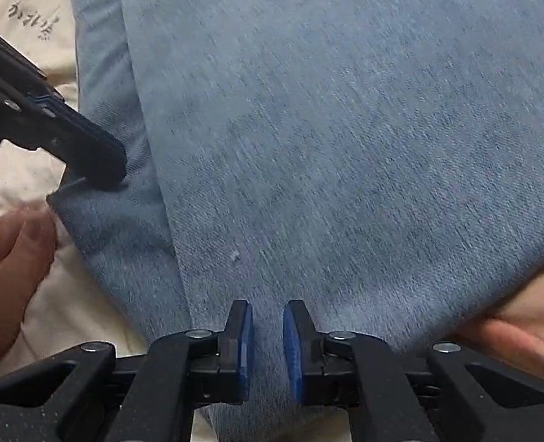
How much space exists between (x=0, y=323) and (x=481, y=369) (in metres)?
0.247

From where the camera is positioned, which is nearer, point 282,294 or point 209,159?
point 282,294

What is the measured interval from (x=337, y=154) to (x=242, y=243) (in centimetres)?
4.9

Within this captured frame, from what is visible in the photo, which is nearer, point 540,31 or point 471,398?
point 471,398

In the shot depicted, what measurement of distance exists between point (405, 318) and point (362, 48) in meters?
0.119

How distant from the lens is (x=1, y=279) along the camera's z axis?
9.62 inches

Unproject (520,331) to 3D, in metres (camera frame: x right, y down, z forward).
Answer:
(0.081, 0.037, 0.139)

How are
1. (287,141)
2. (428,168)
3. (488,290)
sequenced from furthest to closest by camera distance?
1. (287,141)
2. (428,168)
3. (488,290)

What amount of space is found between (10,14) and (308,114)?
38.6cm

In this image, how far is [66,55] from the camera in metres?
0.332

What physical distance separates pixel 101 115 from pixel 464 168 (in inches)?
7.71

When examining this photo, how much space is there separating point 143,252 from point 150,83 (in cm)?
8.8

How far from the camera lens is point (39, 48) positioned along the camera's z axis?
36.0 centimetres

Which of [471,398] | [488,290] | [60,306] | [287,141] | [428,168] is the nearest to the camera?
[471,398]

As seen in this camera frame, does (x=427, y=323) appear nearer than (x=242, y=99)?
Yes

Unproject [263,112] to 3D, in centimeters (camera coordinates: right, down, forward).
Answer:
(-0.3, -4.6, 20.1)

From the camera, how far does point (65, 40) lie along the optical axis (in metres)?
0.348

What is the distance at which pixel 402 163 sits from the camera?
169 mm

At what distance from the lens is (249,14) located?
23.6cm

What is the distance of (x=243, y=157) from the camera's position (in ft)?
0.637

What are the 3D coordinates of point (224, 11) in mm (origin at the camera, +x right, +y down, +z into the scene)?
(-26, -114, 244)

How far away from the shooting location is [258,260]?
173mm

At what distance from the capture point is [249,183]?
0.616 ft
